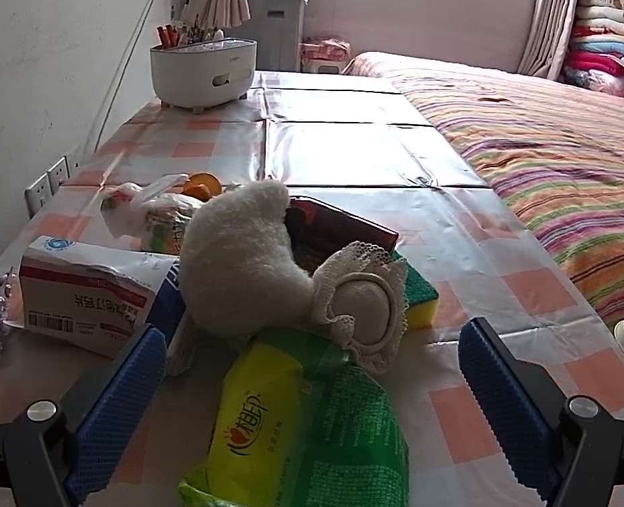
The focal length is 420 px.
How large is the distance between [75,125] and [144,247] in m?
0.71

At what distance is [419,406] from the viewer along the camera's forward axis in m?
0.24

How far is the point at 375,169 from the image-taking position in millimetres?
536

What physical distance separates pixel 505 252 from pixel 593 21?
9.198 ft

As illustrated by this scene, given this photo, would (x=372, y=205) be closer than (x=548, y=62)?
Yes

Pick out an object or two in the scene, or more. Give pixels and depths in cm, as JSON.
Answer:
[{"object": "fluffy white toy", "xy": [239, 253], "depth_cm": 22.4}, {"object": "table", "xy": [481, 240], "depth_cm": 40.5}, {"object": "soft sponge", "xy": [419, 293], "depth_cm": 28.8}]

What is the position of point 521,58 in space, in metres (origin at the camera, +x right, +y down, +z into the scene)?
(1.585, -1.425, 2.581)

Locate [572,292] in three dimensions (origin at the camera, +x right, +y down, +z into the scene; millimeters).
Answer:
(244, 43, 335)

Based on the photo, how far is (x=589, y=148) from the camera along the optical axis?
2.271ft

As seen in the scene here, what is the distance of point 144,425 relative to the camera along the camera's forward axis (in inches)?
8.44

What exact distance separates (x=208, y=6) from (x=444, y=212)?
5.307 feet

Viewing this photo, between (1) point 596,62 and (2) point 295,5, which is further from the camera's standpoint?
(1) point 596,62

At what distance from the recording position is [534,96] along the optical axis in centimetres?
108.3

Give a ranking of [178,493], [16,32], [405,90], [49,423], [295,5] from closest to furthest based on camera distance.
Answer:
[49,423] < [178,493] < [16,32] < [405,90] < [295,5]

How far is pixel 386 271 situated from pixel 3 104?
701mm

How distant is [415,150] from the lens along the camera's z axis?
0.61 metres

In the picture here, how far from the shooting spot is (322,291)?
218 mm

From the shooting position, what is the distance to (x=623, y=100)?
1509 mm
